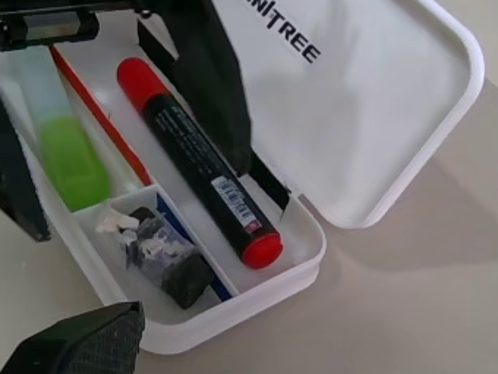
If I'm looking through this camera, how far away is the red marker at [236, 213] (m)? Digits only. 0.228
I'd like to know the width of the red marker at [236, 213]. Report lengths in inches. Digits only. 0.7
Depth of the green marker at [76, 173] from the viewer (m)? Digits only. 0.223
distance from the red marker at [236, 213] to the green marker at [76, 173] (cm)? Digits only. 6.3
